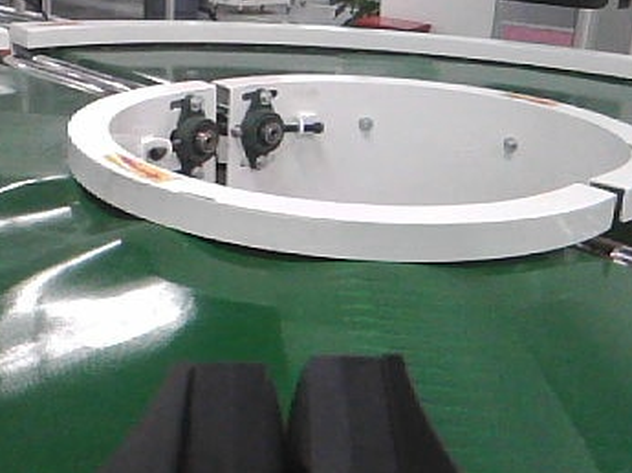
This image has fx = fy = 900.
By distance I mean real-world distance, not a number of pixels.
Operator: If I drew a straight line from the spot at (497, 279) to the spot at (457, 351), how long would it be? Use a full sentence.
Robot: The distance separating the spot at (497, 279) and the spot at (457, 351) is roughly 0.127 m.
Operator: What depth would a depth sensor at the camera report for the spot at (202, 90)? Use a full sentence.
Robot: Seen from the camera, the spot at (202, 90) lies at a depth of 1.071 m.
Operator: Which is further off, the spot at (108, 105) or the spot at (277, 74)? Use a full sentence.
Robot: Seen from the camera, of the spot at (108, 105) and the spot at (277, 74) the further one is the spot at (277, 74).
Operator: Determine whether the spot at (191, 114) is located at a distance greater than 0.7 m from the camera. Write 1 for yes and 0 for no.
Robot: 1
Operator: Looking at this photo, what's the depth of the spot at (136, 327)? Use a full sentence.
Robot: From the viewpoint of this photo, the spot at (136, 327) is 0.553 m away.
